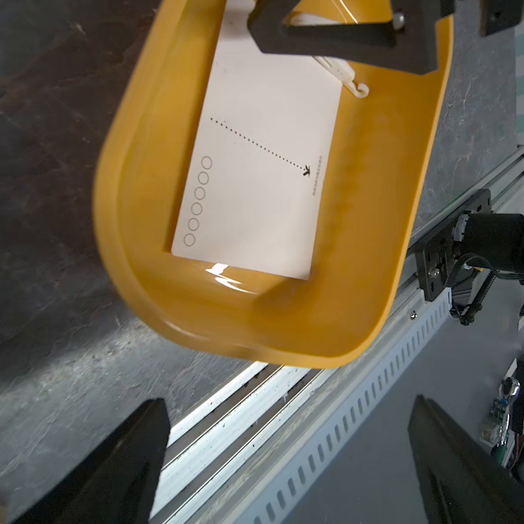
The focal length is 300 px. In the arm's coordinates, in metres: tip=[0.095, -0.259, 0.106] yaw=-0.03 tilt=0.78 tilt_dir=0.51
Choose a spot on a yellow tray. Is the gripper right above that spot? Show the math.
Yellow tray: at (313, 322)
Spot straight below the gripper: (177, 332)
Error right in the image ≈ 0.077 m
Error up in the image ≈ -0.005 m, after correcting for the viewing angle (in raw pixels, the point is above the landing spot)
Image right, in the arm's axes = (cos(yaw), sin(yaw)) = (cos(-0.03), sin(-0.03)) = (1.000, -0.030)
Image up, in the arm's axes = (-sin(yaw), cos(yaw)) = (0.030, 1.000)
Move = error right × image right + error up × image up = 0.077 × (1.000, -0.030) + (-0.005) × (0.030, 1.000) = (0.077, -0.007) m
Target = tip + move = (0.095, -0.259) + (0.077, -0.007) = (0.172, -0.266) m
Distance to move = √(0.077² + (-0.007)²) = 0.077 m
Lined up (within 0.02 m)? 0.077 ≥ 0.02, so no
